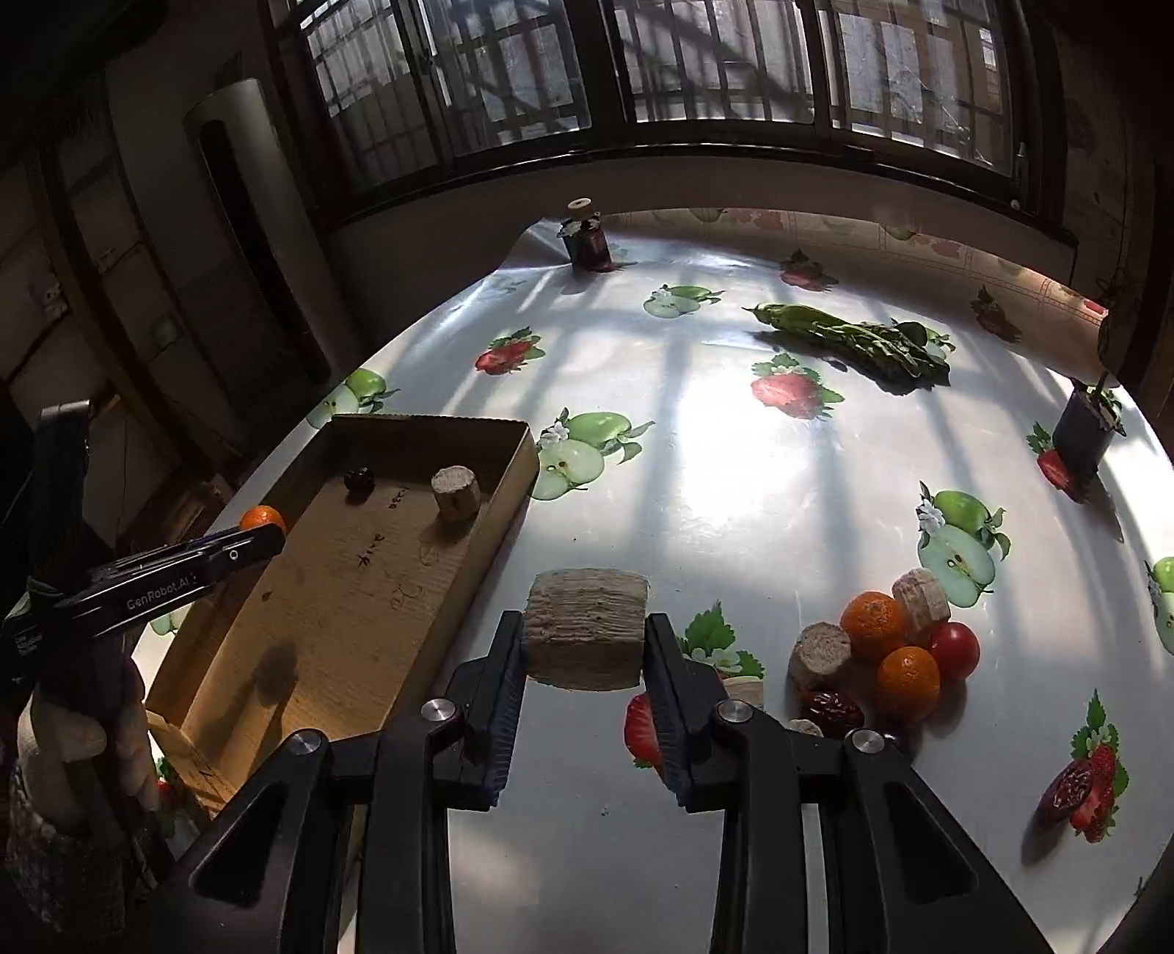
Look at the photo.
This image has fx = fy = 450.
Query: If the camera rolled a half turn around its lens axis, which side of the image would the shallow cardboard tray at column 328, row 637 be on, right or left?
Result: right
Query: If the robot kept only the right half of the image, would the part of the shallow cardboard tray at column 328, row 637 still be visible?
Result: no
